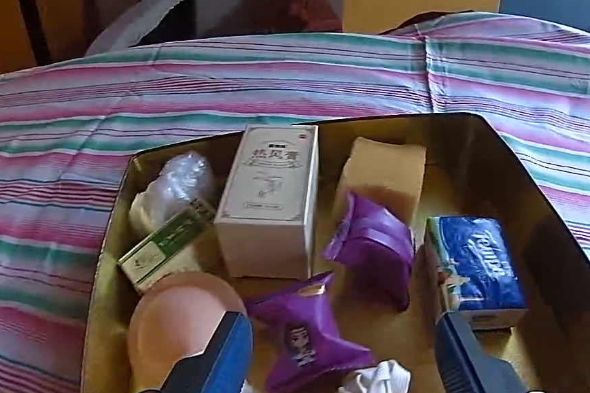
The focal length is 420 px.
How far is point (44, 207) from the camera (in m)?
0.311
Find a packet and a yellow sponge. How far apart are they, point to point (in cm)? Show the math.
Packet: at (300, 318), depth ~ 20.2 cm
Yellow sponge: at (379, 171), depth ~ 28.2 cm
Difference in the image plane ~ 9.2 cm
Depth difference = 28.2 - 20.2 = 8.0 cm
Straight-line distance = sqrt(difference in the image plane**2 + depth difference**2) = sqrt(9.2**2 + 8.0**2) = 12.2 cm
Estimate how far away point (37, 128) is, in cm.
39.9
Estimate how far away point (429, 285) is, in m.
0.257
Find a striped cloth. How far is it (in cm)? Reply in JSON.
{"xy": [5, 223], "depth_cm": 29.6}
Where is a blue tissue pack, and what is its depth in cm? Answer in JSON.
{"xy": [478, 285], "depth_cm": 22.9}
